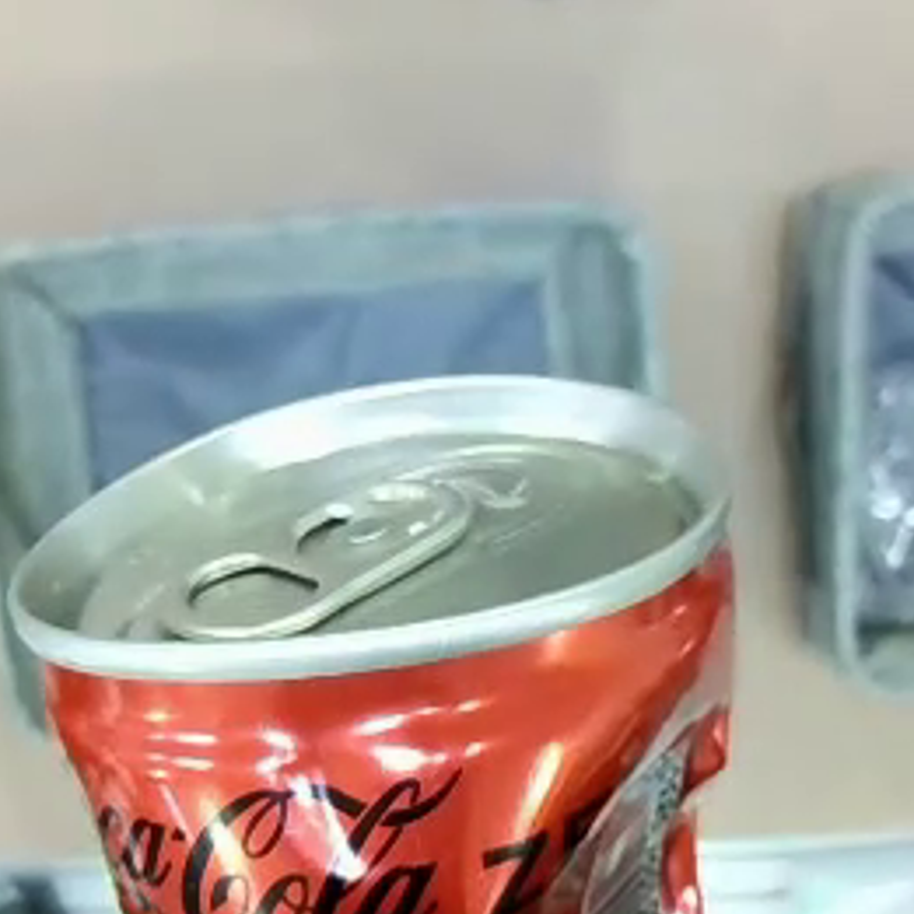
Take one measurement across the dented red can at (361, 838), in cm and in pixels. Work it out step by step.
Physical size ≈ 5.3 cm
Edge pixels: (103, 838), (695, 838)
Size in pixels = 695 - 103 = 592 px
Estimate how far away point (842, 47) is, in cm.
54.3
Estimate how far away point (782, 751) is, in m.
0.629
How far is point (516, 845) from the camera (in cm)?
10.0
